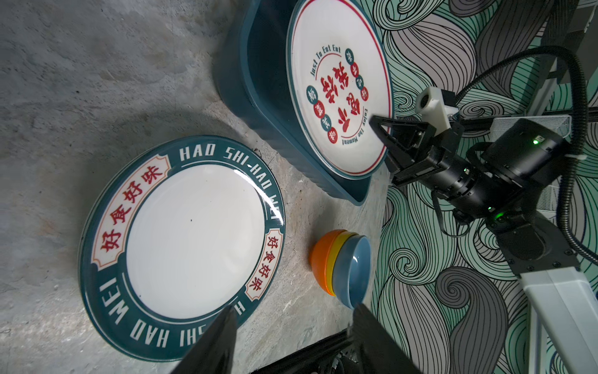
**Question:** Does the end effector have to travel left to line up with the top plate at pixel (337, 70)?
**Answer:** No.

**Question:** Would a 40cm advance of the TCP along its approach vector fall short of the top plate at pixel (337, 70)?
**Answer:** No.

